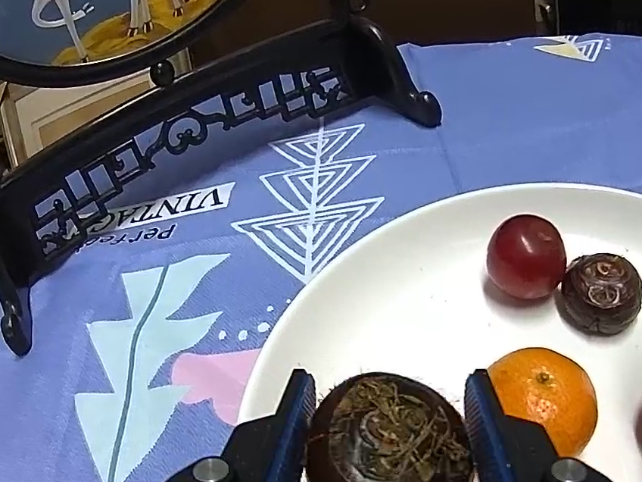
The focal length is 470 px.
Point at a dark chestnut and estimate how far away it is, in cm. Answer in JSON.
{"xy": [391, 456], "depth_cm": 9.4}
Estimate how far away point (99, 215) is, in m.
0.324
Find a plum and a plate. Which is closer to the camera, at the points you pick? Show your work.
Plum: pixel (527, 258), depth: about 19.6 cm
Plate: pixel (395, 301), depth: about 22.0 cm
Depths: 19.6 < 22.0
Closer to the camera: plum
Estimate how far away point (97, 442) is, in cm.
19.6
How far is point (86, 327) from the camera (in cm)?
25.8
